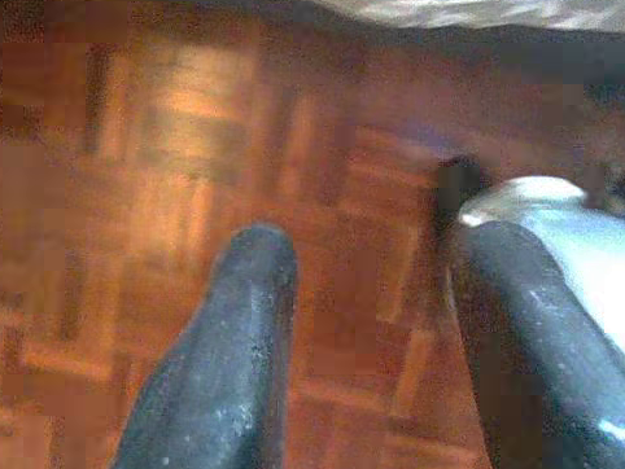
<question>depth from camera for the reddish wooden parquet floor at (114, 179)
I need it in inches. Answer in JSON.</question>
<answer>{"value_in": 26.0}</answer>
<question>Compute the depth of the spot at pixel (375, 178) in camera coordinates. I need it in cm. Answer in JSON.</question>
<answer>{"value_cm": 62.7}</answer>
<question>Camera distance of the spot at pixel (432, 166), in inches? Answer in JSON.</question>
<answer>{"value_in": 24.4}</answer>
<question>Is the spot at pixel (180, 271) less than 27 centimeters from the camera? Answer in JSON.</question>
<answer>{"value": false}</answer>
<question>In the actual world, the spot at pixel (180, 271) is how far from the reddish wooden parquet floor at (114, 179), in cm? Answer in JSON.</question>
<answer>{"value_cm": 14.0}</answer>
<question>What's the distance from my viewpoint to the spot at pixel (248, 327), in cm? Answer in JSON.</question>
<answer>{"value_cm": 6.8}</answer>
